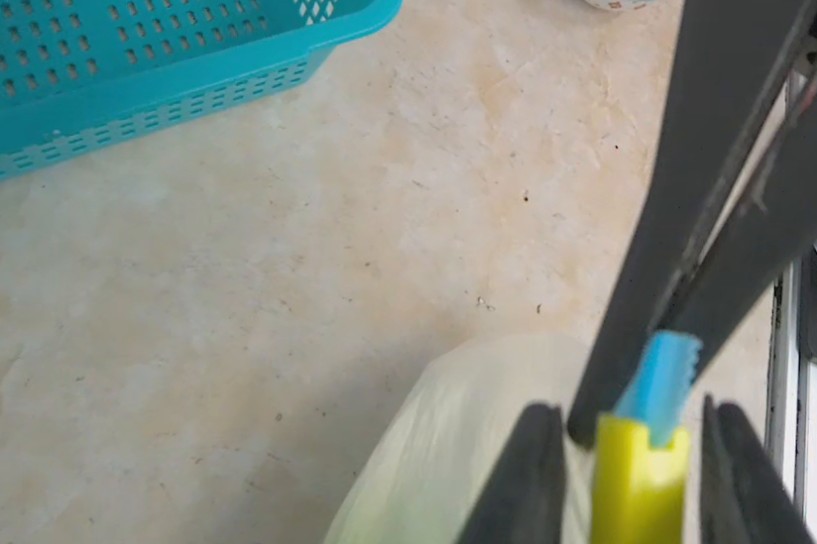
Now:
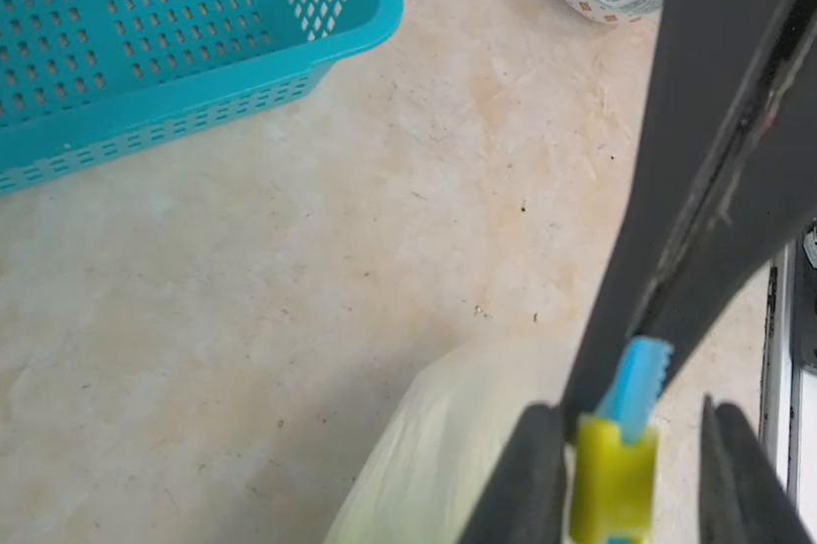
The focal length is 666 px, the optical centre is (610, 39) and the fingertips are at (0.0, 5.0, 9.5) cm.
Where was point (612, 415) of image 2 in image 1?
[636, 414]
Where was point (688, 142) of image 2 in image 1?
[717, 122]
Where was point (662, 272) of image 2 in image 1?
[688, 261]
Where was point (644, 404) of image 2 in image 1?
[673, 403]
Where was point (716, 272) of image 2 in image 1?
[747, 262]
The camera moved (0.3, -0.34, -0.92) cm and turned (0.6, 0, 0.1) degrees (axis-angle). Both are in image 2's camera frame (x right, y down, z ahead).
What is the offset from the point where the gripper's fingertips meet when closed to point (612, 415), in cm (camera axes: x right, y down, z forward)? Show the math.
Same point in image 1: (636, 414)
Lens distortion: small
With the camera's turn undone = (636, 414) rotated by (-0.6, 0, -0.1) degrees = (637, 423)
Parallax in x = 637 - 612 = 25 px
Pixels from centre = 637 - 610 = 27 px
Depth = (focal length * move right - pixels from centre * move ahead) / parallax = (666 * 0.3 - 27 * (-0.92)) / 25 = (199.8 - (-24.84)) / 25 = 224.64 / 25 = 9.0 cm
Right of the camera ≈ 0.0 cm
Down from the camera ≈ 4.7 cm
From the fingertips = (right, down, depth) - fingertips = (0.0, 4.7, 9.0) - (0.0, 5.0, 9.5) = (0.0, -0.3, -0.5) cm
Between the fingers? yes
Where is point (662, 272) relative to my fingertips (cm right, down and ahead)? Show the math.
Same point in image 1: (688, 261)
Lens distortion: small
With the camera's turn undone = (688, 261) rotated by (-0.6, 0, -0.1) degrees = (689, 269)
Parallax in x = 689 - 662 = 27 px
Pixels from centre = 689 - 610 = 79 px
Depth = (focal length * move right - pixels from centre * move ahead) / parallax = (666 * 0.3 - 79 * (-0.92)) / 27 = (199.8 - (-72.68)) / 27 = 272.48 / 27 = 10.1 cm
Right of the camera ≈ 0.8 cm
Down from the camera ≈ 3.3 cm
From the fingertips = (right, down, depth) - fingertips = (0.8, 3.3, 10.1) - (0.0, 5.0, 9.5) = (0.8, -1.7, 0.6) cm
Between the fingers? maybe
